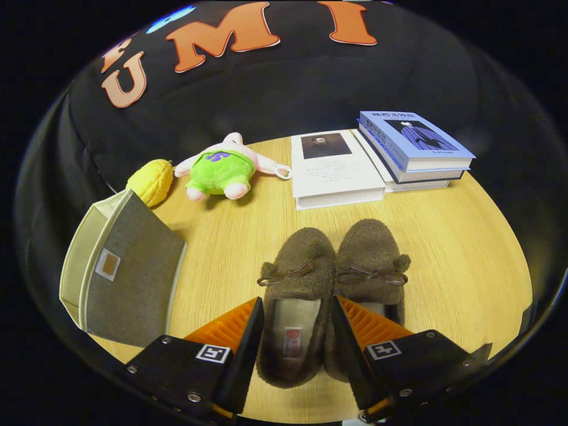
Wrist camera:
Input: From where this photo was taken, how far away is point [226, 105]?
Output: 56.4 centimeters
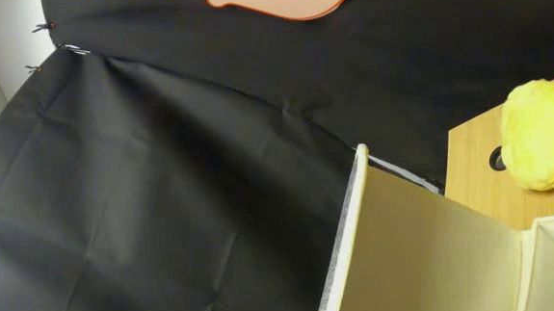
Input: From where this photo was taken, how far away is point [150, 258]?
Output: 69.9 centimeters
